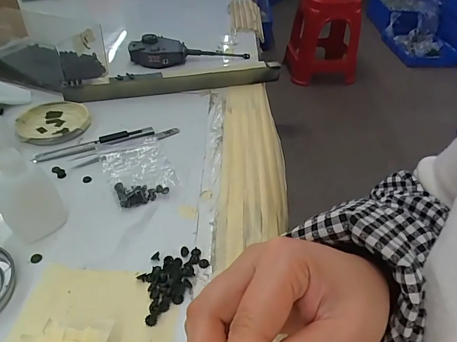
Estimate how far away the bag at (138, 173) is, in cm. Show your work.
Edge pixels: (96, 148), (179, 131)
Real span ≈ 8.8 cm
Apparent span = sqrt((179 - 96)^2 + (148 - 131)^2) = 85 px
Focal length ≈ 360 px
Distance from the camera = focal length * real span / apparent span = 360 * 8.8 / 85 = 37.3 cm
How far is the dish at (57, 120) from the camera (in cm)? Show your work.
Edge pixels: (15, 130), (90, 115)
Real span ≈ 9.1 cm
Apparent span = sqrt((90 - 15)^2 + (130 - 115)^2) = 76 px
Distance from the camera = focal length * real span / apparent span = 360 * 9.1 / 76 = 43.1 cm
